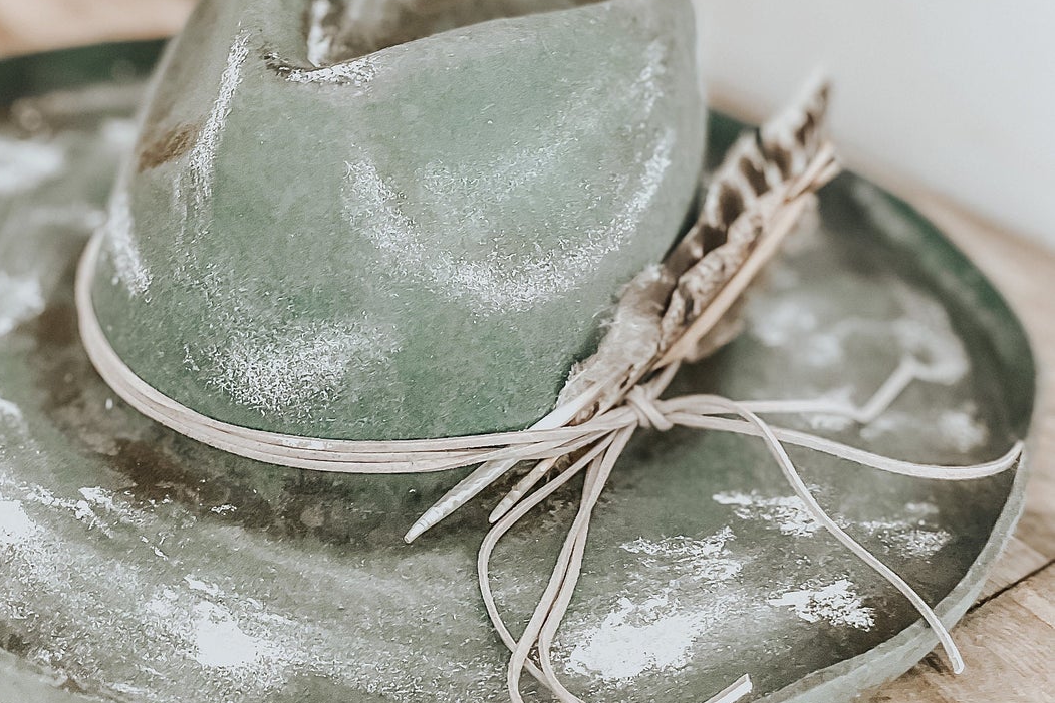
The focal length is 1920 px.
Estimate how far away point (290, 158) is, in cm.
51.6
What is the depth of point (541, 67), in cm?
52.5
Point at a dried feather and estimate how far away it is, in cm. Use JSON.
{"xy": [712, 257], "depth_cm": 55.4}
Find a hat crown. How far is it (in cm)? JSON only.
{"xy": [396, 180], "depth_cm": 51.5}
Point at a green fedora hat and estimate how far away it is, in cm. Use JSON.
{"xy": [372, 386], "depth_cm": 52.4}
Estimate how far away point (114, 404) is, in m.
0.556
